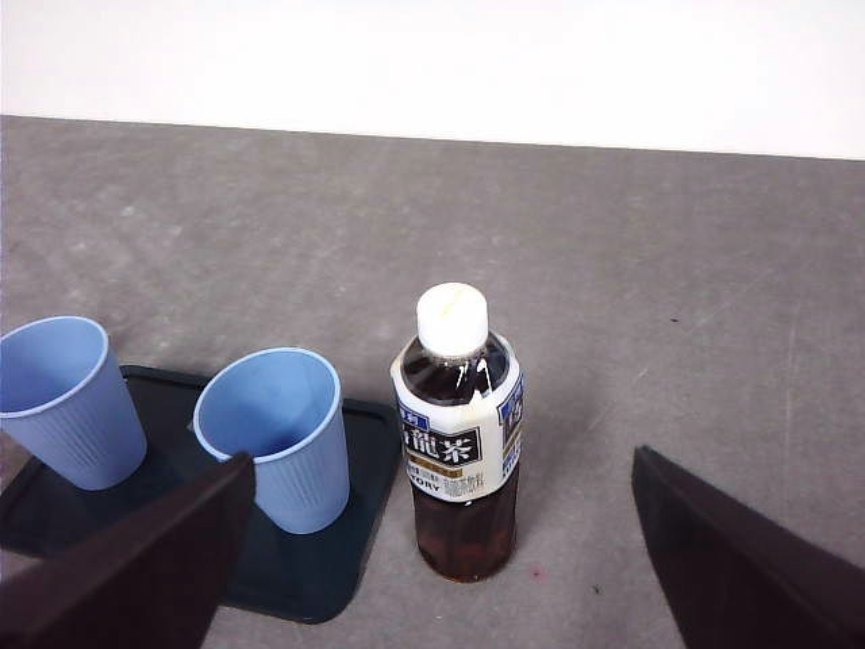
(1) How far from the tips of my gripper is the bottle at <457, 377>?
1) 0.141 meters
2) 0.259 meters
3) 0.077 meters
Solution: 1)
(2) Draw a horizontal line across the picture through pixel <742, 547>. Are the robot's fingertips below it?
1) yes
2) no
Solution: 2)
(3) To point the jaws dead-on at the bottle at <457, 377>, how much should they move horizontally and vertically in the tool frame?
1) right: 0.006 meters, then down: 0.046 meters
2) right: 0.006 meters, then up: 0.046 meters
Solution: 1)
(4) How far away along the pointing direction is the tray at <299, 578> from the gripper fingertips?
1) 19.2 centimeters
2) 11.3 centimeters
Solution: 1)
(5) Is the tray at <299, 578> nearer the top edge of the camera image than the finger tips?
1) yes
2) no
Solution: 2)
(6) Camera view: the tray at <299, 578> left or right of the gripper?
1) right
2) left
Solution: 2)
